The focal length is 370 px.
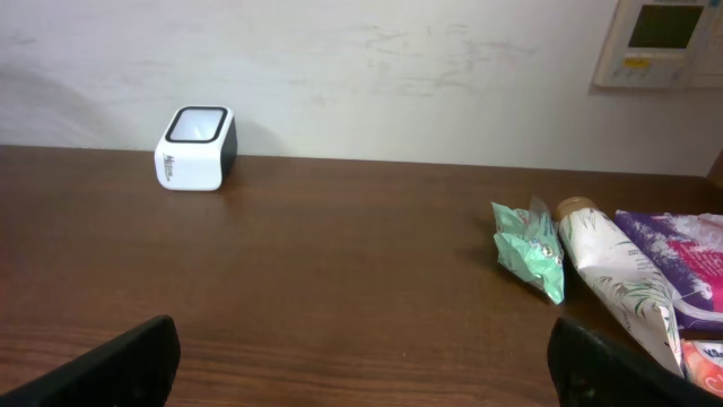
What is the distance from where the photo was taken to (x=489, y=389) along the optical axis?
0.268 meters

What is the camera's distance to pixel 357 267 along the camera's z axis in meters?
0.384

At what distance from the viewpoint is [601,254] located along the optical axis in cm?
36.2

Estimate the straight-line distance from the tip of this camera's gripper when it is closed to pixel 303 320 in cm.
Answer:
23.9

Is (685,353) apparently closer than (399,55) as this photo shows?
Yes

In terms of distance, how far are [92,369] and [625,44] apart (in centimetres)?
68.2

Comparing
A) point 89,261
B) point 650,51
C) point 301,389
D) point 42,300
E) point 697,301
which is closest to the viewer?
point 301,389

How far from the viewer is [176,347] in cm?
9.6

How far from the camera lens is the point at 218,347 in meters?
0.291

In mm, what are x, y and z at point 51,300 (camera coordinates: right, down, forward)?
(-279, 89, 330)

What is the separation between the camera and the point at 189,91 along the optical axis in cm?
58.7

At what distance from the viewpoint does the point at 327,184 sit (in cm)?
54.8

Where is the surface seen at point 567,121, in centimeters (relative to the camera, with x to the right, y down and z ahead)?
(33.6, -13.0, 58.4)

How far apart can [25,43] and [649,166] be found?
1028 mm

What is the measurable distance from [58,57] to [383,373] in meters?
0.677

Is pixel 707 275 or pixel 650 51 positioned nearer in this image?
pixel 707 275

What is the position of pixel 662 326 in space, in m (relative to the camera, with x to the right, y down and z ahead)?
(0.229, 0.093, 0.273)

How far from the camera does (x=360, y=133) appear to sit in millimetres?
610

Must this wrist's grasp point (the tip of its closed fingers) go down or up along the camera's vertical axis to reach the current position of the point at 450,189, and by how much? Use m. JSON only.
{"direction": "up", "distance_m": 0.054}

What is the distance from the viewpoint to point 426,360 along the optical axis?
11.36 inches

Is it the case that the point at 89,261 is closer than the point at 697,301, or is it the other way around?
the point at 697,301

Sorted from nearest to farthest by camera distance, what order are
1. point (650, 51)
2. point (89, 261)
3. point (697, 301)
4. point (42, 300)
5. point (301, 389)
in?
point (301, 389)
point (697, 301)
point (42, 300)
point (89, 261)
point (650, 51)

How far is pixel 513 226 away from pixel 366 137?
11.81 inches

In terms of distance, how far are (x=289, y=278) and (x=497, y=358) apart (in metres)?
0.200

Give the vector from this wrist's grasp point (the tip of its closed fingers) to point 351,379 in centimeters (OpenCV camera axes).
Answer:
(-0.5, 9.7, 17.7)

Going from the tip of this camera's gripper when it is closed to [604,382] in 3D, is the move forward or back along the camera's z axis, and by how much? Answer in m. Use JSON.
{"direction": "back", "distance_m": 0.022}

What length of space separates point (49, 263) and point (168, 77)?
334mm
